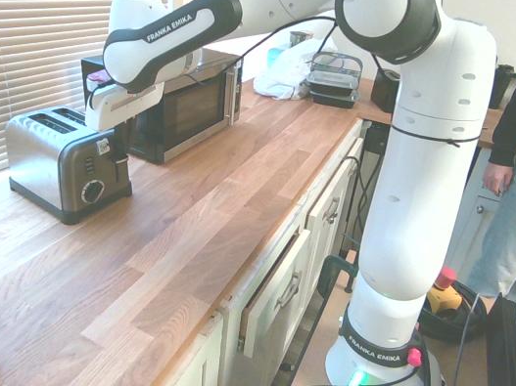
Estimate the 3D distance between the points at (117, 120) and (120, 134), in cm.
6.5
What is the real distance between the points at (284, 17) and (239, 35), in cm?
7.0
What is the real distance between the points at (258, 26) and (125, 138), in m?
0.430
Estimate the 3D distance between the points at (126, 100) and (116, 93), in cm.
4.4
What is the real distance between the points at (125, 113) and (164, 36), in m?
0.273
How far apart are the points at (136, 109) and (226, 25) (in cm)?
36.3
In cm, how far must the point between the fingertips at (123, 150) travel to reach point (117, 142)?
2.8
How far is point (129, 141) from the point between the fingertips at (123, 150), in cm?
3.0
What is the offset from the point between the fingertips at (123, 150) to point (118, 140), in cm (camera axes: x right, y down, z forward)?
-0.1, -2.1, -2.8
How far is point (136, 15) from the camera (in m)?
0.667
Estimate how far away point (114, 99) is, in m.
0.725
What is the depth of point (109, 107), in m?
0.722
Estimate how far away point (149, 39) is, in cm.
56.8
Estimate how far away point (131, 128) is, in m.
0.838
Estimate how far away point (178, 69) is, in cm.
66.6
